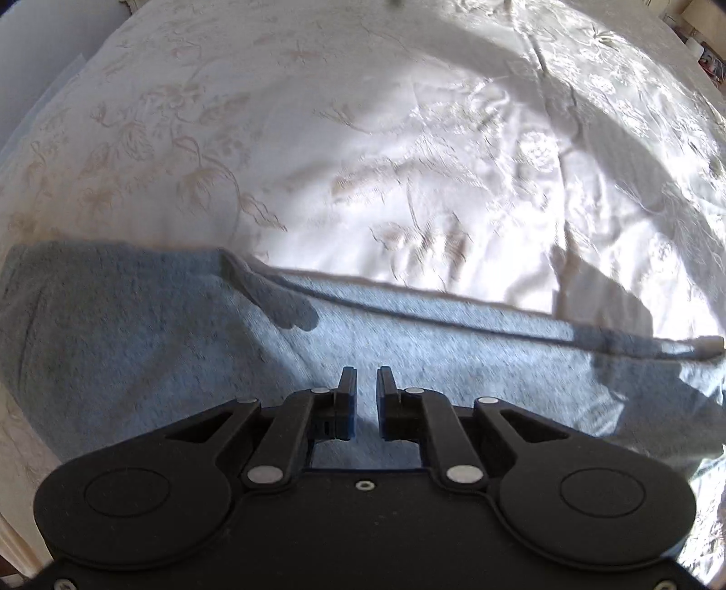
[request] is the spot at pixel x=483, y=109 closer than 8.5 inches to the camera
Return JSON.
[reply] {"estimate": false}
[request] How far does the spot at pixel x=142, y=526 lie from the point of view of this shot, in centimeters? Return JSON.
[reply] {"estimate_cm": 3.7}
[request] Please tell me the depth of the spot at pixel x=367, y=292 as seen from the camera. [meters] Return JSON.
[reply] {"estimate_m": 0.240}
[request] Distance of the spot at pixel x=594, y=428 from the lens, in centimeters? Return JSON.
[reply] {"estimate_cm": 20.9}
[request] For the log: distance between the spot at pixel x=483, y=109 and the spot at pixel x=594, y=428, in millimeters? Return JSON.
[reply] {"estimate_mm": 333}
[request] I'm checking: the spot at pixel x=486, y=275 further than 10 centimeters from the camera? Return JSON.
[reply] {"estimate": true}
